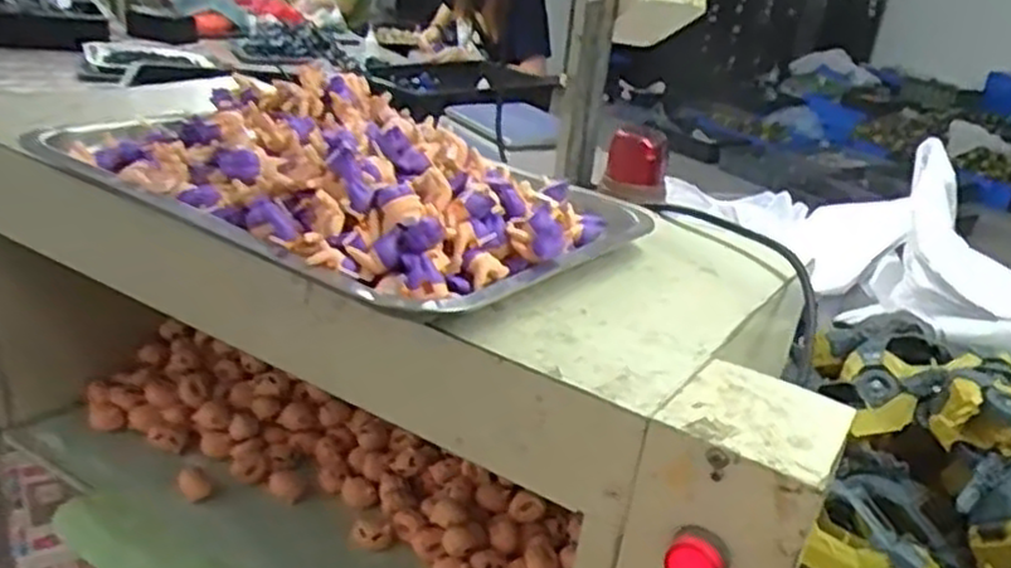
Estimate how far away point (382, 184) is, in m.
0.529
